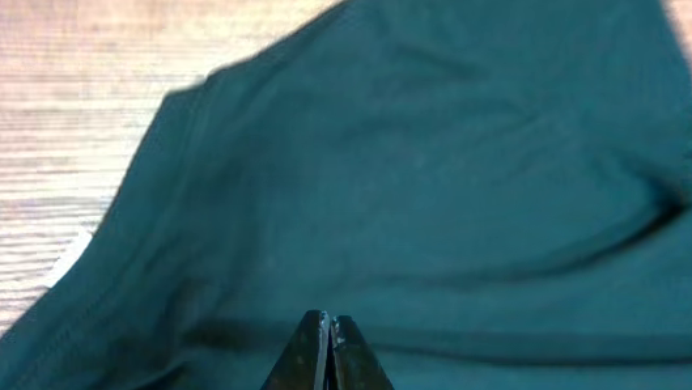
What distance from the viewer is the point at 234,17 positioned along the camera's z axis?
0.725 feet

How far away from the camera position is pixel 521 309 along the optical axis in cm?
23.4

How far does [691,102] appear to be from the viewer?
0.296 meters

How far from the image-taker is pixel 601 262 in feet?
0.829

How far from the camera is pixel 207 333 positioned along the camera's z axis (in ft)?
0.624

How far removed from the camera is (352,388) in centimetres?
6.2

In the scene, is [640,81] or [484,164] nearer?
[484,164]

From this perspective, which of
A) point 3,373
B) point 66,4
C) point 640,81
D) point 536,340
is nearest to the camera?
point 3,373

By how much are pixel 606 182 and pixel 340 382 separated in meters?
0.258

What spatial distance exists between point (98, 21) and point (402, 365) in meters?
0.226

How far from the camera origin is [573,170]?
0.851 feet

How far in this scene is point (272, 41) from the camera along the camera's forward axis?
22.4cm

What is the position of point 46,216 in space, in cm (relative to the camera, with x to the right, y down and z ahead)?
(-13.2, 1.0, 18.2)

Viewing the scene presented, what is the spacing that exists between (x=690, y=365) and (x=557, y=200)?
12.3 centimetres

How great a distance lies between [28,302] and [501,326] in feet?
0.736

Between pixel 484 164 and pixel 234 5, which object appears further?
pixel 484 164

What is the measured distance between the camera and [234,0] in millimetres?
223

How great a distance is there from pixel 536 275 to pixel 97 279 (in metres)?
0.222

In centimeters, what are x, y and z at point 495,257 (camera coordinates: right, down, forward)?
(8.1, 3.4, 23.6)

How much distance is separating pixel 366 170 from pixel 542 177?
0.108m

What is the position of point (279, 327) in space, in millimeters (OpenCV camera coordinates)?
(-31, 62, 199)

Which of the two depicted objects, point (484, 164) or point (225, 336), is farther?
point (484, 164)

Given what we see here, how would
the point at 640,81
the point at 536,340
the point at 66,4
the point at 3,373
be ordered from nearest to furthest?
the point at 3,373, the point at 66,4, the point at 536,340, the point at 640,81
